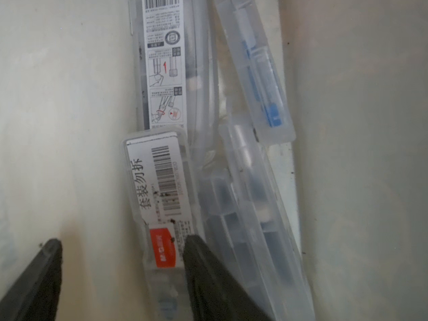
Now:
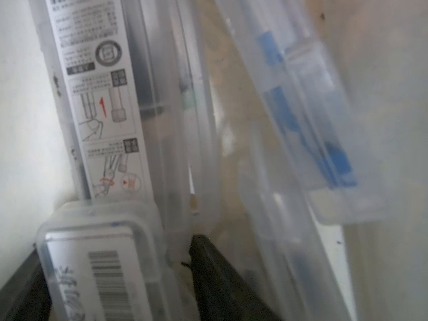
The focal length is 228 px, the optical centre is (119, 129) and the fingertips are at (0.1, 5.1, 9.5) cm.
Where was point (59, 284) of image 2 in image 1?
[132, 169]
